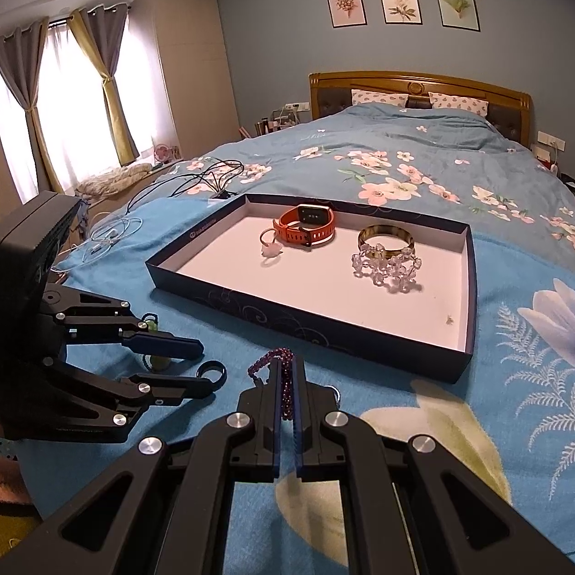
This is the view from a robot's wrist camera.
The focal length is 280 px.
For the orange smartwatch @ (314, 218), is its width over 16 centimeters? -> No.
